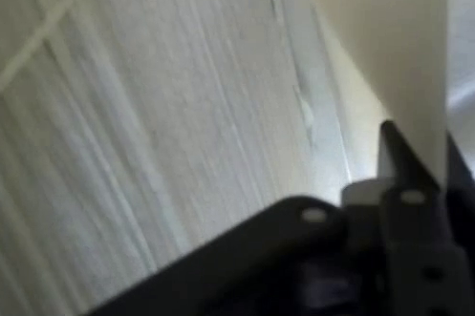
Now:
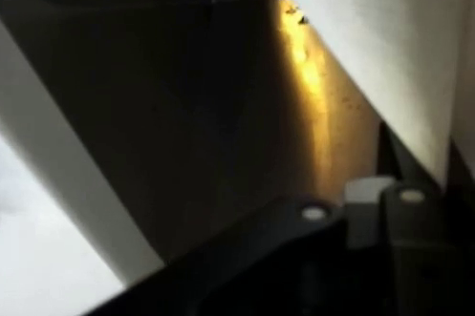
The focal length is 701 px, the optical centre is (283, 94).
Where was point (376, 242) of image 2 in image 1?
on the gripper
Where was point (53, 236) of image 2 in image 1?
out of view
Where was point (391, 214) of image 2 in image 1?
on the gripper
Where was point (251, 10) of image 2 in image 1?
out of view
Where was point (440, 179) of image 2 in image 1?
on the gripper
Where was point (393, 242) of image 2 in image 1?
on the gripper
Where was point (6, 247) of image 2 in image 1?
out of view
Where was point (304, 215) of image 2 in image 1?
on the gripper
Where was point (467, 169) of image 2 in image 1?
on the gripper
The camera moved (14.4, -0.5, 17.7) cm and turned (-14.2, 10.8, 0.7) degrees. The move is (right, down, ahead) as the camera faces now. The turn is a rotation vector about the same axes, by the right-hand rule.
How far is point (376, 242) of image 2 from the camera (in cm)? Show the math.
In image 1: it moves with the camera, so can't triangulate
Estimated depth ~ 12.0 cm
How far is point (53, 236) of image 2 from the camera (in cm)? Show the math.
In image 1: out of view, so can't triangulate
Estimated depth ~ 17.1 cm
